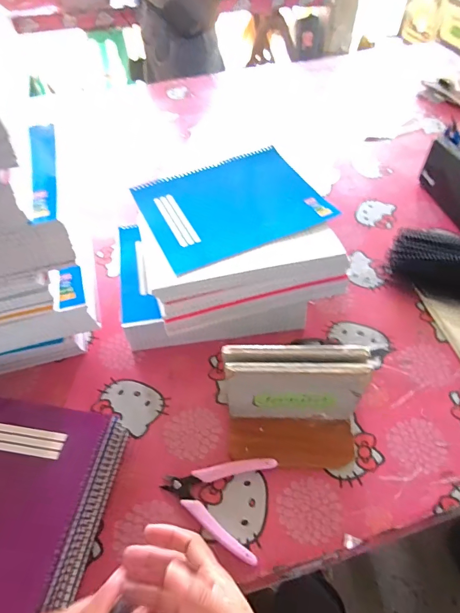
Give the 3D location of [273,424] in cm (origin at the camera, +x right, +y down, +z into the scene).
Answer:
(5.3, 14.3, 45.7)

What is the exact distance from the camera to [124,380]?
1.668 feet

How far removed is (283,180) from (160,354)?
12.68 inches

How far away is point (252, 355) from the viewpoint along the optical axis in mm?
391

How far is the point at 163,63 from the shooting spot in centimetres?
160.6

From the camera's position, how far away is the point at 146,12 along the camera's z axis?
155.2 cm

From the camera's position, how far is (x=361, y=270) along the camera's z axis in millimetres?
617

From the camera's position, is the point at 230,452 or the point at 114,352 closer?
the point at 230,452

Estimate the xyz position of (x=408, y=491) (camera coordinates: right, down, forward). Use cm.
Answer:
(19.5, 20.2, 41.3)

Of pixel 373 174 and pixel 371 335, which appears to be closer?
pixel 371 335

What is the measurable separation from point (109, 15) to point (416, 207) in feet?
5.41

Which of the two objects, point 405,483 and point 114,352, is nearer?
point 405,483

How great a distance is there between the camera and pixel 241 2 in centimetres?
182.6

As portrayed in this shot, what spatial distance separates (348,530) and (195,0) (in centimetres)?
184.7

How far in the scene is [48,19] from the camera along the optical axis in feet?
5.63

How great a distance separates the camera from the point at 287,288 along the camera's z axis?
0.50 metres

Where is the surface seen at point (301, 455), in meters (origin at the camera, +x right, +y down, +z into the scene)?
(0.082, 0.172, 0.438)

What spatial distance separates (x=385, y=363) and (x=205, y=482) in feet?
0.92

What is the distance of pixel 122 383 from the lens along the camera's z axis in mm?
504

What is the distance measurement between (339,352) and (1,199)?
34.6 cm

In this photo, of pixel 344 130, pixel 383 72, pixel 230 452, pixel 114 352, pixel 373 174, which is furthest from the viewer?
pixel 383 72

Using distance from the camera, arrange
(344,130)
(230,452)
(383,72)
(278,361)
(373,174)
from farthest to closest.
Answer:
(383,72), (344,130), (373,174), (230,452), (278,361)

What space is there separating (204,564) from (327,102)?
1113 mm
